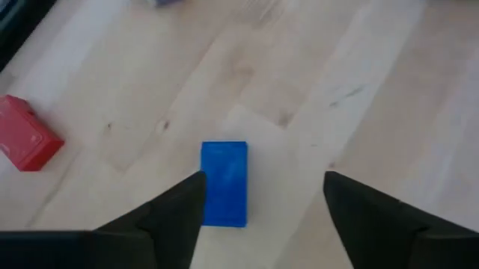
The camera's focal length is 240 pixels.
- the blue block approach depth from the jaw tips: 2.2 in.
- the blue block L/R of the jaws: Left.
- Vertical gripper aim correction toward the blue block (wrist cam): Down.
